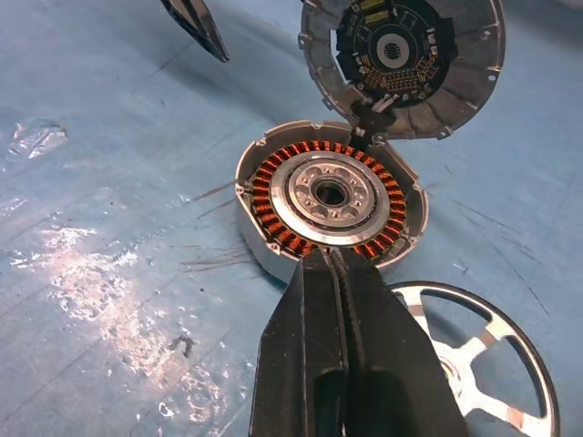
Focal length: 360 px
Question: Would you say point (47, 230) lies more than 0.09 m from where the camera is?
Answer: yes

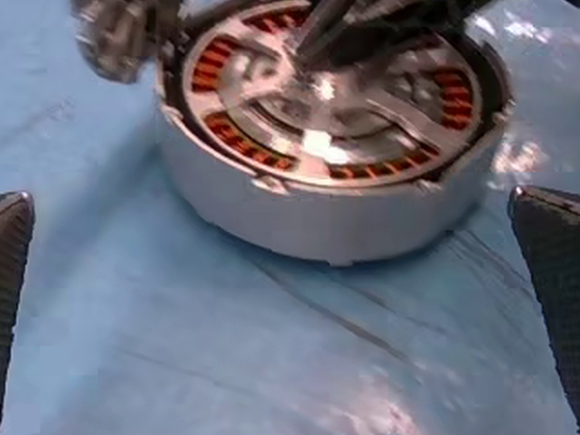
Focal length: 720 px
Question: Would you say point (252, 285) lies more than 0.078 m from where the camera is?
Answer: yes

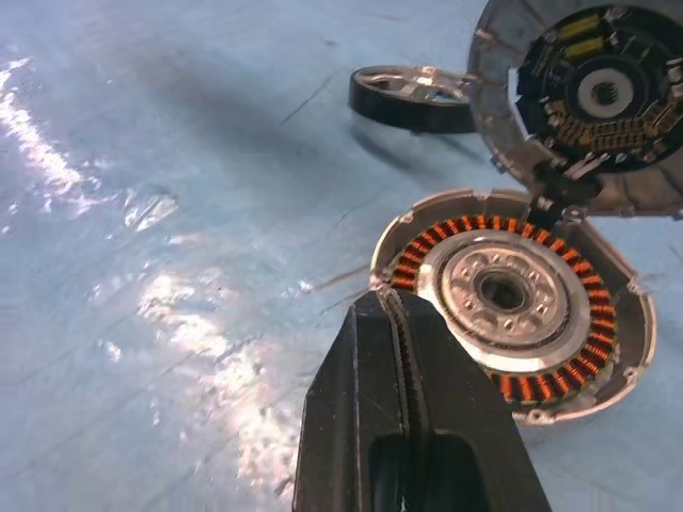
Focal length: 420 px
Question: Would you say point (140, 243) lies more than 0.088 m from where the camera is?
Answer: yes

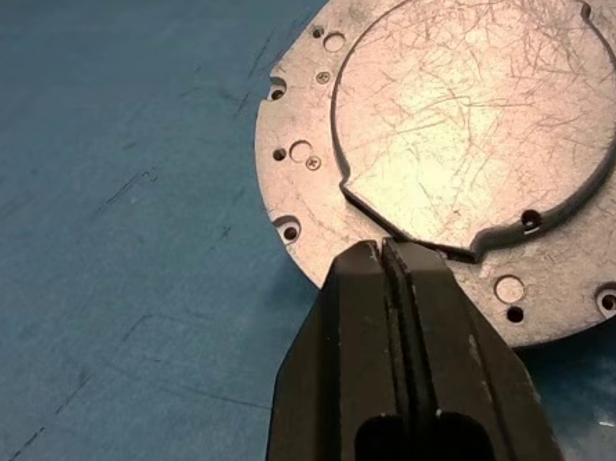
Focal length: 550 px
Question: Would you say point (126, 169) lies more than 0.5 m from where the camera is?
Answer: no

